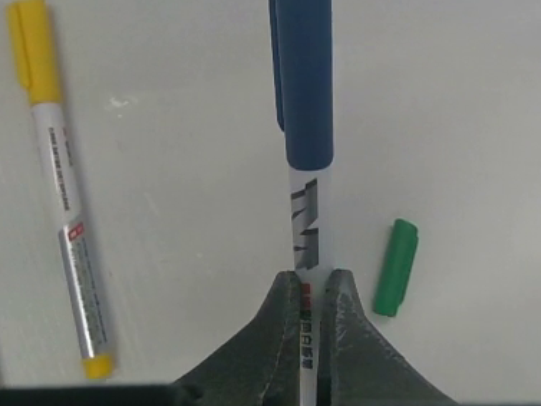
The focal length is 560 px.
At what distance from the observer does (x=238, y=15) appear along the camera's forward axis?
0.245 meters

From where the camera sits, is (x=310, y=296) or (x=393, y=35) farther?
(x=393, y=35)

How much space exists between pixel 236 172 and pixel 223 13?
70 millimetres

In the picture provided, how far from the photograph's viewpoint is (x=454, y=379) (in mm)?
246

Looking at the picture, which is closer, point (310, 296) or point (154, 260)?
point (310, 296)

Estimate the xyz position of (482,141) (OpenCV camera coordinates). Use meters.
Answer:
(0.107, -0.031, 0.269)

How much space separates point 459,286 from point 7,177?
0.632 ft

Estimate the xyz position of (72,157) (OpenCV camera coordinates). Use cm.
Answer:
(-7.3, -1.7, 22.1)

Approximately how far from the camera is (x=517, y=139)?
0.274 m

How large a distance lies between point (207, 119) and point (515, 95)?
0.162 meters

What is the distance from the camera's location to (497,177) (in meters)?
0.268

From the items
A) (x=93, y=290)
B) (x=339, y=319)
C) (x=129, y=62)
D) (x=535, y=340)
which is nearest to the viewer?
(x=339, y=319)

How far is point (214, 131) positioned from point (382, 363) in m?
0.164

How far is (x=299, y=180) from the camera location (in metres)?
0.129

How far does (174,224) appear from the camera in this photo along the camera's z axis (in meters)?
0.226

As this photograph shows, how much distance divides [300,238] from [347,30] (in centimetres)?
15.5

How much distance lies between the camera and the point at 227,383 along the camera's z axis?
0.262 feet

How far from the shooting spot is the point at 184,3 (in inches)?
9.44

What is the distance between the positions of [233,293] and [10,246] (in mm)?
81

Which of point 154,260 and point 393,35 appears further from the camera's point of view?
point 393,35

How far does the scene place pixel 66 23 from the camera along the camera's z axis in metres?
0.227

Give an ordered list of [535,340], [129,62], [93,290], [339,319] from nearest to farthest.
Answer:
[339,319]
[93,290]
[129,62]
[535,340]

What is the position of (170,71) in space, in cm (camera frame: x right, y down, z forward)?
(-4.0, -5.4, 23.4)
